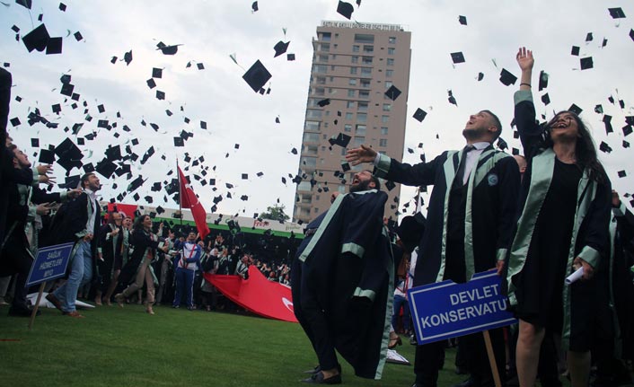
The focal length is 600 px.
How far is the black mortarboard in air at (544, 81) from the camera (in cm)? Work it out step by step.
Endpoints: (543, 70), (542, 90)
Actual size ~ 28.2 cm
Size in pixels = sqrt((543 - 542)**2 + (90 - 70)**2) = 20 px
Depth = focal length * actual size / size in pixels = 600 * 28.2 / 20 = 846.0 cm
